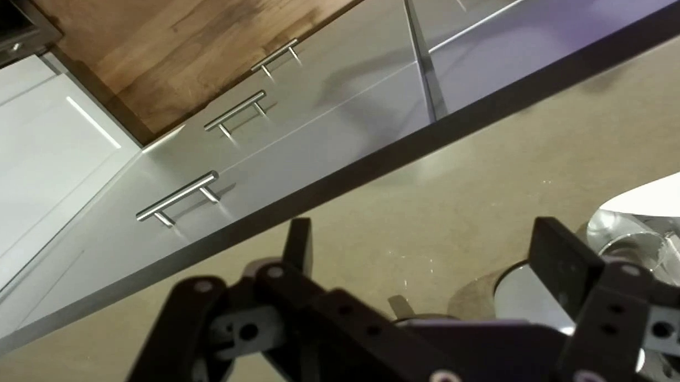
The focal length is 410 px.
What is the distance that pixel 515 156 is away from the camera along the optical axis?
26.8cm

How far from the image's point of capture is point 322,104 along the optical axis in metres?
0.507

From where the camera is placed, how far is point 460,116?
0.282 meters

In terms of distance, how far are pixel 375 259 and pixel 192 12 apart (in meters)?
1.052

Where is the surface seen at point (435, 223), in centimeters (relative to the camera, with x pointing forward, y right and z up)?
(30.7, 7.3, -2.4)

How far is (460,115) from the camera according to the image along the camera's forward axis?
283mm

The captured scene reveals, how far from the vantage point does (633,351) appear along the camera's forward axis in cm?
7.6

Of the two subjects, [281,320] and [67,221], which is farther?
[67,221]

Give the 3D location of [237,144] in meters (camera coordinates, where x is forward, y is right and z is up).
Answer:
(0.597, -0.150, 0.068)

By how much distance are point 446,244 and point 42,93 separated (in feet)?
3.729

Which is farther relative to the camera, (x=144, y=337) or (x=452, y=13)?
(x=452, y=13)

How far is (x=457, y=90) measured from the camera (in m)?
0.316

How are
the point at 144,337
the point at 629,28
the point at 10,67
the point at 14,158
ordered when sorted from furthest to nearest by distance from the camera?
the point at 10,67 → the point at 14,158 → the point at 144,337 → the point at 629,28

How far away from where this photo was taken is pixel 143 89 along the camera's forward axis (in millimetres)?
1264

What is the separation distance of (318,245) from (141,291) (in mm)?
186

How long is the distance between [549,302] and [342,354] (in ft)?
0.799

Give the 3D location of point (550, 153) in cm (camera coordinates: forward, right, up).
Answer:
(26.5, 13.8, 2.5)

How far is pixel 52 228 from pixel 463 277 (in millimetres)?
926

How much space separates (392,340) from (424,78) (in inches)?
13.34

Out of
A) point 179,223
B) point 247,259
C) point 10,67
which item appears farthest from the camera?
point 10,67

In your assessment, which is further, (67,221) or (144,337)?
(67,221)

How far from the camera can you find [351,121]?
0.399m

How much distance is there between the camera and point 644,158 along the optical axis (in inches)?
10.25
